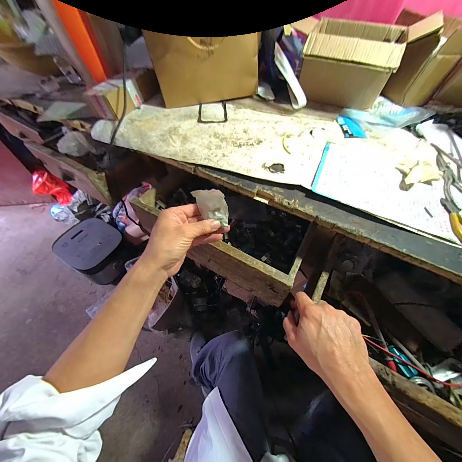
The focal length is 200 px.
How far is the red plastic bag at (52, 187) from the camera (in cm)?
128.6
